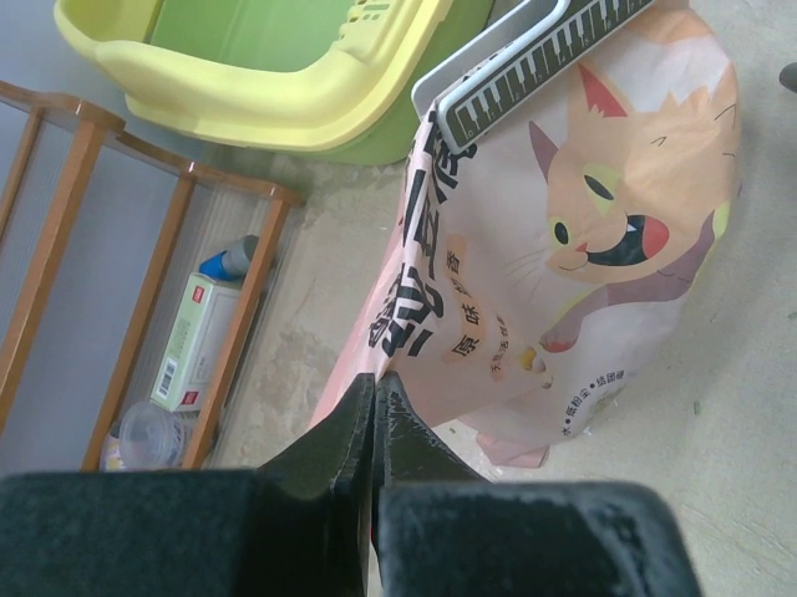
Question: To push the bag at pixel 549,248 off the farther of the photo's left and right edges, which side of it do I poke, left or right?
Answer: right

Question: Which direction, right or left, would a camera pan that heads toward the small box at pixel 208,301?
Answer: left

